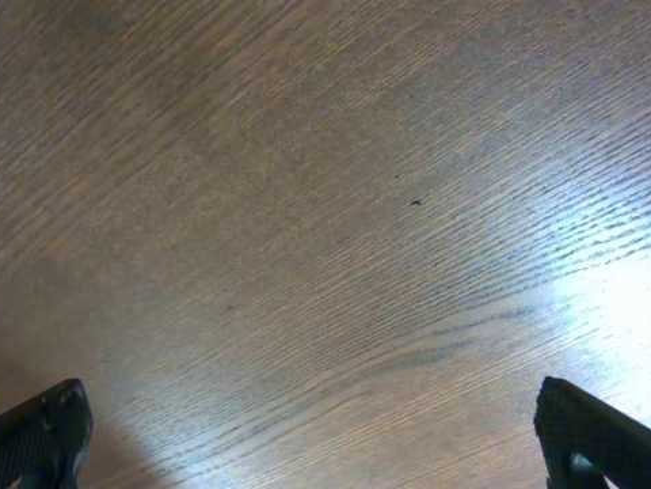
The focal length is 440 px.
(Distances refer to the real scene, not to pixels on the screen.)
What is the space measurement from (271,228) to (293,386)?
9.5cm

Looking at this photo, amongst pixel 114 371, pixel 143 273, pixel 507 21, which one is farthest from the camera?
pixel 114 371

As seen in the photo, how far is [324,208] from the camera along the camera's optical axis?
0.686 ft

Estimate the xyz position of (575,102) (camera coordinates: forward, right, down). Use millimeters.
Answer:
(191, 106, -60)

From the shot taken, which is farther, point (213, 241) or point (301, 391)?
point (301, 391)

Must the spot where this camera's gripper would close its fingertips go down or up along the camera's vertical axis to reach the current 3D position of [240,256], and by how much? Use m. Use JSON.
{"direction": "up", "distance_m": 0.029}

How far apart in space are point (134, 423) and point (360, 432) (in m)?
0.137

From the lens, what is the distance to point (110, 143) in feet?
0.649

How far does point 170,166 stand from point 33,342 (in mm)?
137

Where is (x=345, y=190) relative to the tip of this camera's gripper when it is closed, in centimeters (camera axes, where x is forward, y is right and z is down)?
(11.1, 1.4, -5.9)

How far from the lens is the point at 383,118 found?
0.193 m

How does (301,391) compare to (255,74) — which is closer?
(255,74)

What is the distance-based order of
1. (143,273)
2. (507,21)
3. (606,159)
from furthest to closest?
(143,273)
(606,159)
(507,21)

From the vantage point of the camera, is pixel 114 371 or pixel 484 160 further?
pixel 114 371

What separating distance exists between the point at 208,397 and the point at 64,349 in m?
0.086

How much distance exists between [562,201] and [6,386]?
32.2 cm

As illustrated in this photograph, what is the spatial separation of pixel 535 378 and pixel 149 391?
0.217m

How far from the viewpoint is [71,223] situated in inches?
8.38

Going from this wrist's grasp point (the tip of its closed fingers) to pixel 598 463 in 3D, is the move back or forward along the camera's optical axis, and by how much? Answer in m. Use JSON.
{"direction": "back", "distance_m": 0.020}

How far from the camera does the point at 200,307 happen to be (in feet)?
0.756

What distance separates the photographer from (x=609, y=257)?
0.713ft

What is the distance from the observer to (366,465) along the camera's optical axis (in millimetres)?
271

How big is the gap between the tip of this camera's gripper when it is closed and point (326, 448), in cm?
19.4

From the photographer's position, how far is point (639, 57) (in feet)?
0.603

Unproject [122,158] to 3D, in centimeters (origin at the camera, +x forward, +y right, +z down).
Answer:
(20.0, -9.5, -4.0)

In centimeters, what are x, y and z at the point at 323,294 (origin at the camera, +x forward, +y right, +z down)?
(22.6, -0.1, 2.5)

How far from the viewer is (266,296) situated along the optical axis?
8.95 inches
